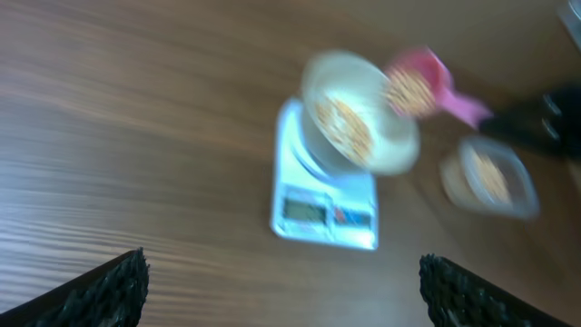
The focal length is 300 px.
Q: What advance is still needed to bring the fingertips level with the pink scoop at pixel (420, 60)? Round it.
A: roughly 12 inches
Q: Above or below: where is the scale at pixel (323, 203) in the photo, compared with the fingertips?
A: above
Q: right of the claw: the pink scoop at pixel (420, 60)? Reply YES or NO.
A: YES
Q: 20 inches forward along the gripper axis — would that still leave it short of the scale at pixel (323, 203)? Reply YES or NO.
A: NO
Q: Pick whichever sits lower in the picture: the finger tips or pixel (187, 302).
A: pixel (187, 302)
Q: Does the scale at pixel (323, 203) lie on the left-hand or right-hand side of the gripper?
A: right
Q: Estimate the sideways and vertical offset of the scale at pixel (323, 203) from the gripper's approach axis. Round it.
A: 2 inches right / 6 inches down
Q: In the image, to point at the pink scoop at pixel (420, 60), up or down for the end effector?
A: up
